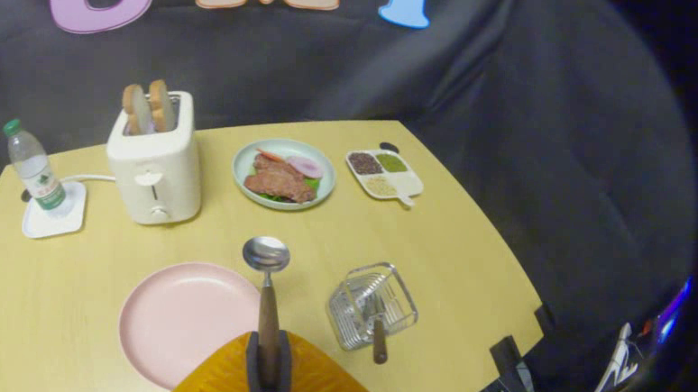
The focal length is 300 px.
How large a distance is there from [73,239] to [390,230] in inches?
23.06

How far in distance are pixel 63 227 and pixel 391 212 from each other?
639mm

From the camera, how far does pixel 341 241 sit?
0.516m

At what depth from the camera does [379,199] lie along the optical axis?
638 mm

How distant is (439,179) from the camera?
777 millimetres

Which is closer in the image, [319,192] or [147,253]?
[147,253]

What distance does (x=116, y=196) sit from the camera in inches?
16.62

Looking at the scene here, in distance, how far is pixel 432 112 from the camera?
1.028 metres

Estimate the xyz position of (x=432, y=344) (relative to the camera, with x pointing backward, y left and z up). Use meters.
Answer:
(-0.401, -0.148, -0.259)

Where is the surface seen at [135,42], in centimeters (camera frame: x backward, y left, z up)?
(-46.3, 45.1, 43.5)

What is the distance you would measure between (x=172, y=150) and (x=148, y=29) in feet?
1.475

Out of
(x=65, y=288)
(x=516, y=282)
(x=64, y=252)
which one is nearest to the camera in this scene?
(x=65, y=288)

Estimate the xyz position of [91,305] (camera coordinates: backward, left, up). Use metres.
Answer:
(-0.268, 0.351, -0.175)

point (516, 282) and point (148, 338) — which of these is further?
point (516, 282)

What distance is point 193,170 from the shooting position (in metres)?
0.394

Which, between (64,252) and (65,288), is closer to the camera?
(65,288)

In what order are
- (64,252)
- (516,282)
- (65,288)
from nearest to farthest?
(65,288)
(64,252)
(516,282)

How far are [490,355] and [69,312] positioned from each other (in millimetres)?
679

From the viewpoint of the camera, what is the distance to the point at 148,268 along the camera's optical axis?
35.3 centimetres

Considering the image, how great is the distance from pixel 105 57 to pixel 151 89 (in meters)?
0.343

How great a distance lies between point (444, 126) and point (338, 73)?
0.498 metres

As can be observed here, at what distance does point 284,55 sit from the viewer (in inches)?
26.67

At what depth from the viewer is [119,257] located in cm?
34.4
